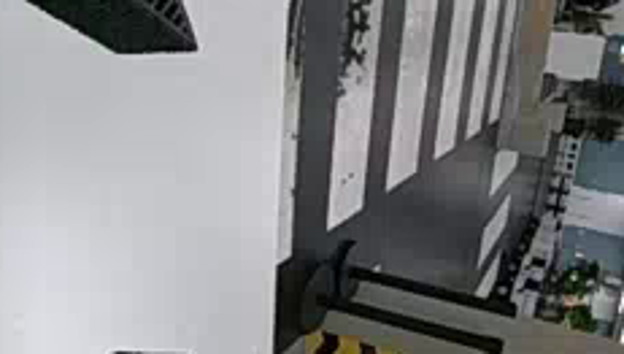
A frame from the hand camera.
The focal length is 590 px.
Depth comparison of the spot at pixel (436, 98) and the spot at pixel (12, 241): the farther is the spot at pixel (436, 98).
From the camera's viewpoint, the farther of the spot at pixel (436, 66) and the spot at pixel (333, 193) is the spot at pixel (436, 66).
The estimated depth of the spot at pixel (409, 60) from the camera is 3.28 m.
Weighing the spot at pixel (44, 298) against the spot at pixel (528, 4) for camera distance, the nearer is the spot at pixel (44, 298).
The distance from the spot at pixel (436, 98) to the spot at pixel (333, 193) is 1.52 m.
